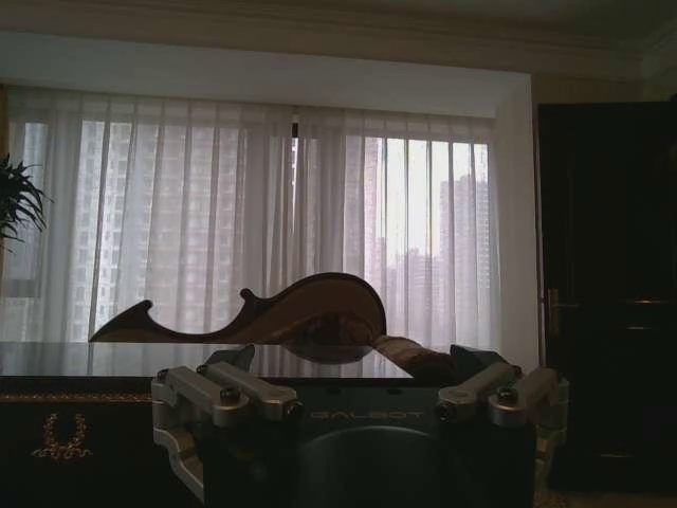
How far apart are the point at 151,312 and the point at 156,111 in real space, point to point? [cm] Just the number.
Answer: 143.5
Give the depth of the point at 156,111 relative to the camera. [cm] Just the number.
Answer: 296.5
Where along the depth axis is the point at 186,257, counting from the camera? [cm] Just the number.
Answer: 289.4
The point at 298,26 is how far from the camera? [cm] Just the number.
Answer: 220.3
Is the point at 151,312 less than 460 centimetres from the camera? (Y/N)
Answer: Y
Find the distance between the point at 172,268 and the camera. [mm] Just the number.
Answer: 2876
